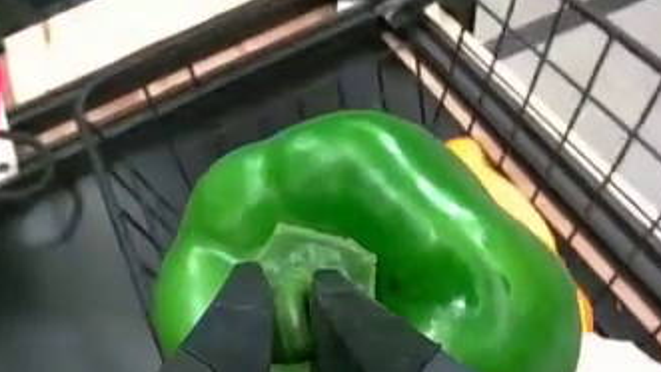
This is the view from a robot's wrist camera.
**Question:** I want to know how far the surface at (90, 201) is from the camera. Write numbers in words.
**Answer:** Four hundred nineteen millimetres.

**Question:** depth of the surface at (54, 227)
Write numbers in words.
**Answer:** Four hundred nine millimetres.

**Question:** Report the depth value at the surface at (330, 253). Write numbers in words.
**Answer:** One hundred eleven millimetres.

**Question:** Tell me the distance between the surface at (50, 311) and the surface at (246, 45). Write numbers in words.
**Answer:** Two hundred thirty-one millimetres.

